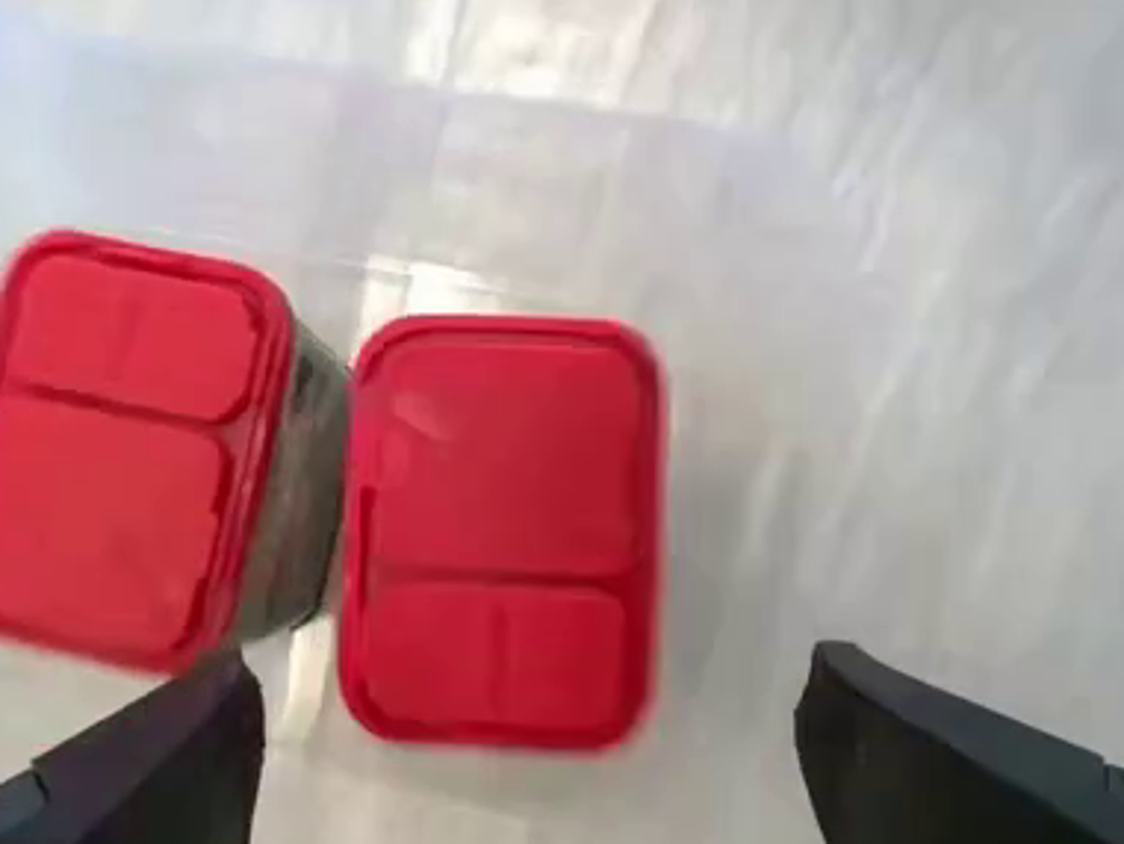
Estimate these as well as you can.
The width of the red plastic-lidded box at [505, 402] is 2 inches.
